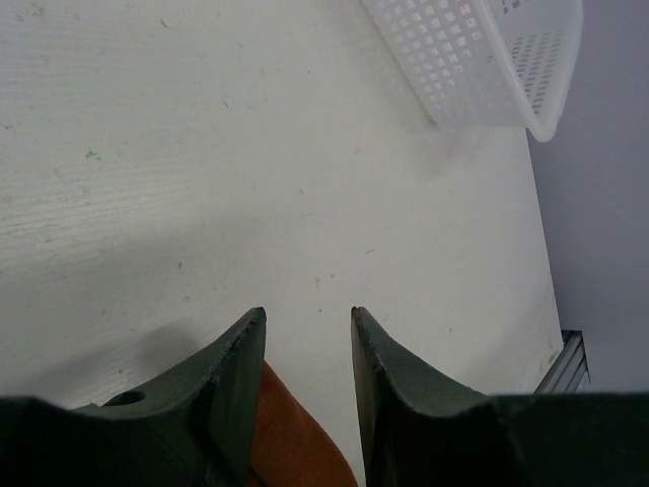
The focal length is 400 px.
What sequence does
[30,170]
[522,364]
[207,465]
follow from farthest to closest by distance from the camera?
[522,364], [30,170], [207,465]

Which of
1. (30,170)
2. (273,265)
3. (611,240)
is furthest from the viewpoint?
(611,240)

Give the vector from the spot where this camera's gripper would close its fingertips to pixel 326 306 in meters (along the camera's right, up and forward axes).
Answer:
(0.004, -0.019, 0.140)

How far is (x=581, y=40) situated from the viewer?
54.6 centimetres

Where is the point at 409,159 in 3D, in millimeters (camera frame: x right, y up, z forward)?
(74, 82, 373)

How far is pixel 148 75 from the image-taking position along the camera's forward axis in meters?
0.213

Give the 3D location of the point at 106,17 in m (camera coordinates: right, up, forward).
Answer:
(-0.115, 0.118, 0.201)

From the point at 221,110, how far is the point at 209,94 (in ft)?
0.036

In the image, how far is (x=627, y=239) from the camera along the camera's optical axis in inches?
22.89

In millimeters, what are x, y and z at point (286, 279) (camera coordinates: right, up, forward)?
(-30, -22, 266)

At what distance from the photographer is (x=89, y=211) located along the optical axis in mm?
190

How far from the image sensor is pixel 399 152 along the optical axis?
0.362 m

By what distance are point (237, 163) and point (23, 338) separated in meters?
0.142

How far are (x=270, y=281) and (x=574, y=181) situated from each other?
0.554 m

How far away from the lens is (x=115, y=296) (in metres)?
0.195

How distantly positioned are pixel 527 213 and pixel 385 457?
570 mm

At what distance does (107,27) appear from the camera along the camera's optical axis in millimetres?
201

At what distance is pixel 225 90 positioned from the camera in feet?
0.804

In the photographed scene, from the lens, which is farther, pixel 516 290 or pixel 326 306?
pixel 516 290

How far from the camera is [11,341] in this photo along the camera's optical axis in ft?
0.546

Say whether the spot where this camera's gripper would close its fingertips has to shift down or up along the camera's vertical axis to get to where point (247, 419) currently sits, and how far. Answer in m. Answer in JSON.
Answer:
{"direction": "down", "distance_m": 0.023}

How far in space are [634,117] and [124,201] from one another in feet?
2.084

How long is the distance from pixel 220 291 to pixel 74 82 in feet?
0.423

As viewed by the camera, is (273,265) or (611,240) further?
(611,240)

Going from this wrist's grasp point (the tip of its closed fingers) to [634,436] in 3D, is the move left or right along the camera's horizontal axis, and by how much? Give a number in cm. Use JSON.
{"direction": "right", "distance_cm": 3.3}

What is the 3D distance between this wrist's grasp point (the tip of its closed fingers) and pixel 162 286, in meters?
0.103
